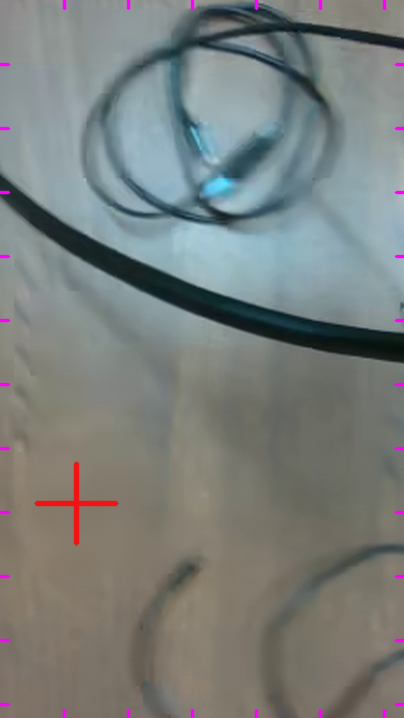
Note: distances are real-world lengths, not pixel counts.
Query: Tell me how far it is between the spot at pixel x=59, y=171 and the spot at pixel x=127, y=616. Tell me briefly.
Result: About 342 mm apart.
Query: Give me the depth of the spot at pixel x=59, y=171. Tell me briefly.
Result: 431 mm or so.
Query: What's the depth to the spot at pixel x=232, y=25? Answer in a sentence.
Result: Its depth is about 418 mm.
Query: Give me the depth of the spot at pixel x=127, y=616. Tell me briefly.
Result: Roughly 448 mm from the viewpoint.
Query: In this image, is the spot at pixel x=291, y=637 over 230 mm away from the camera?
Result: Yep
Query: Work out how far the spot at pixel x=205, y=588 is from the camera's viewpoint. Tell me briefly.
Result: Estimated at 444 mm.
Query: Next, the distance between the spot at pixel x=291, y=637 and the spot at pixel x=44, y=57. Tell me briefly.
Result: Best guess: 478 mm.
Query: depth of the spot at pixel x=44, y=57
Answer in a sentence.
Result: The camera is 427 mm from the spot at pixel x=44, y=57.
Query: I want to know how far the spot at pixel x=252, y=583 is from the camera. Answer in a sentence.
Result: It's about 442 mm away.
